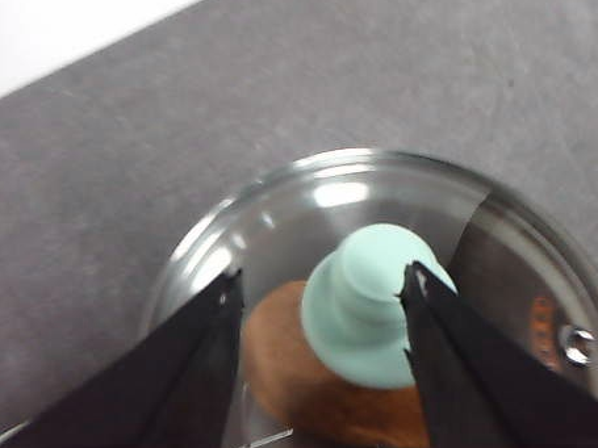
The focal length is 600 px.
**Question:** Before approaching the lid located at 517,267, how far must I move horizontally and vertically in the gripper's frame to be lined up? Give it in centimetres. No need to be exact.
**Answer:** The sideways and vertical offset from the gripper's axis to the lid located at 517,267 is 7 cm to the right and 5 cm down.

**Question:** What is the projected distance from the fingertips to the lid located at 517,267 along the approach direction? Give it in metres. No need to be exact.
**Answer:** I'd say 0.09 m.

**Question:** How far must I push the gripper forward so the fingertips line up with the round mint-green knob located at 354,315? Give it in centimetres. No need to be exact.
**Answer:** About 4 cm, forward only.

